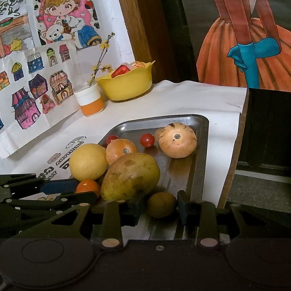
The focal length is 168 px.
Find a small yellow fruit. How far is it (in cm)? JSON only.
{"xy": [161, 205], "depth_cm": 13.8}
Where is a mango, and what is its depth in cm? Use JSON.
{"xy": [130, 177], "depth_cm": 16.3}
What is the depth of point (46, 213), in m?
0.115
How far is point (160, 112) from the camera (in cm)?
39.7
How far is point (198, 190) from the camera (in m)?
0.163
